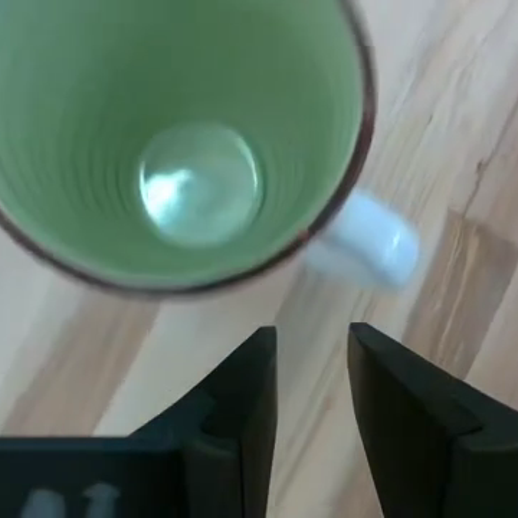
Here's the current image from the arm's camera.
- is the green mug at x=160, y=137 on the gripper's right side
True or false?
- False
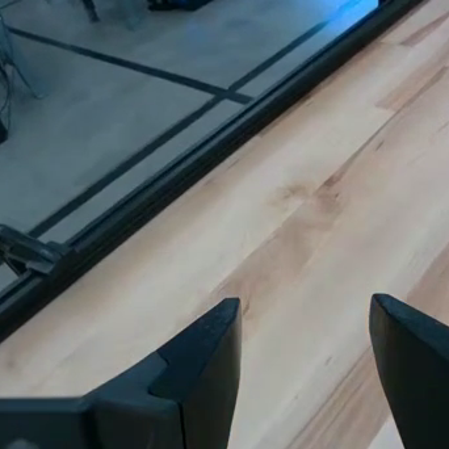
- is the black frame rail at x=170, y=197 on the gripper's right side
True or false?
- False
